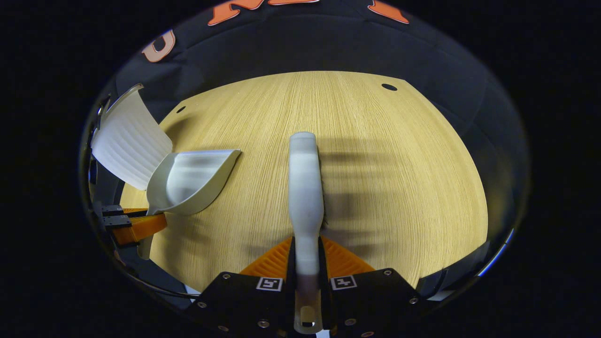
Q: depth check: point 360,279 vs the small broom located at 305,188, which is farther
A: the small broom located at 305,188
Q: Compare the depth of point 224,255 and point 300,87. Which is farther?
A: point 300,87
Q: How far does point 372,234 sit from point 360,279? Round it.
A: 10 centimetres
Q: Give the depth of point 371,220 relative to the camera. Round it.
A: 16 centimetres
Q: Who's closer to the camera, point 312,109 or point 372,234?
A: point 372,234
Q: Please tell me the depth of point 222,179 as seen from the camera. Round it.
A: 20 centimetres
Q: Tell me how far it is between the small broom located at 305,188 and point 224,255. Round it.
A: 15 centimetres
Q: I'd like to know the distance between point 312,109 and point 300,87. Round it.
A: 12 centimetres
